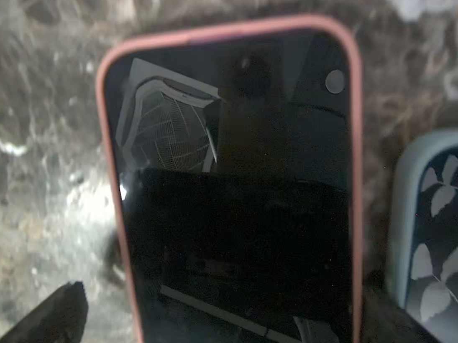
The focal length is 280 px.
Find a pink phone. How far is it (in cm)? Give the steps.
Pixel: (230, 108)
Edge pixels: (113, 199), (361, 196)
Apparent span = √((361 − 113)² + (199 − 196)²) = 248 px
True span ≈ 7.8 cm
Distance from the camera = focal length × true span / apparent span = 280 × 7.8 / 248 = 8.8 cm
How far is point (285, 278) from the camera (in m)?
0.089
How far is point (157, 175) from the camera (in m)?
0.090
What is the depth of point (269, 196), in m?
0.085
